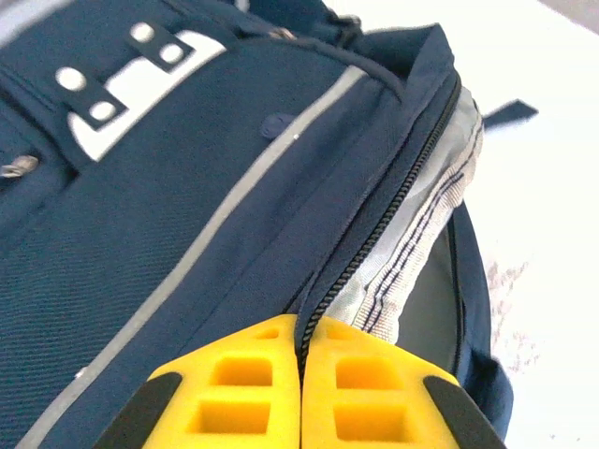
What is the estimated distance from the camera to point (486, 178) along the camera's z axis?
0.978 feet

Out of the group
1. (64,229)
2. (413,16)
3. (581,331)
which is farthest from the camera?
(413,16)

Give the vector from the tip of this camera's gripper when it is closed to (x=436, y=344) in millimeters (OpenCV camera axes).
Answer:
(86, 47, 135)

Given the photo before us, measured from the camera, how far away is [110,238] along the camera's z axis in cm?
18.0

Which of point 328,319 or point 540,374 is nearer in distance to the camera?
point 328,319

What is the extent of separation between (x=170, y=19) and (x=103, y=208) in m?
0.154

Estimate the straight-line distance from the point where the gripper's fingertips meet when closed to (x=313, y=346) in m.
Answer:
0.021

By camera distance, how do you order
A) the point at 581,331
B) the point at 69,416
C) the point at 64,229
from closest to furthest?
the point at 69,416 < the point at 64,229 < the point at 581,331

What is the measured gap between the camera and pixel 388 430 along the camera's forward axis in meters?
0.061

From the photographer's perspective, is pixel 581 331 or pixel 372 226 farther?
pixel 581 331

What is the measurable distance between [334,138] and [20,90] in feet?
0.695

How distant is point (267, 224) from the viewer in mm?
155

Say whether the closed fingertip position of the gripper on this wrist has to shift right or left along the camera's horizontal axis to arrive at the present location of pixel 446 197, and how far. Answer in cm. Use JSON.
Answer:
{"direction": "right", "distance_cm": 4.6}

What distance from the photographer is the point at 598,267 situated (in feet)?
0.876

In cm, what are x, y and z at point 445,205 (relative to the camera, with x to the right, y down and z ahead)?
(4.6, -0.5, 11.5)

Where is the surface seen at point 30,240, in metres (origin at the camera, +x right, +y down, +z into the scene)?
(-0.141, 0.009, 0.191)

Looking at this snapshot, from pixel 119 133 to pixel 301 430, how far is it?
0.211 metres

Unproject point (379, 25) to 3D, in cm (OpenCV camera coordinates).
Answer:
(8.4, -20.3, 37.5)

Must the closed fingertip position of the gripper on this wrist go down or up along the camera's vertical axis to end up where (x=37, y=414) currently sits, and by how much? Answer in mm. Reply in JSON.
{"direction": "down", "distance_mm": 48}

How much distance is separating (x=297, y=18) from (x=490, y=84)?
0.644ft

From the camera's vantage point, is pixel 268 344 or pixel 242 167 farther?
pixel 242 167

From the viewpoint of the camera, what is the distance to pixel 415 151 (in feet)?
0.318

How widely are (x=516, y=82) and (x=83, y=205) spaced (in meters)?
0.379

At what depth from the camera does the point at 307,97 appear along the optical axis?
0.185 meters

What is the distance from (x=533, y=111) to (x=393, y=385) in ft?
1.173

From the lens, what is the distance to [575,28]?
386mm

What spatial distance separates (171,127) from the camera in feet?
0.680
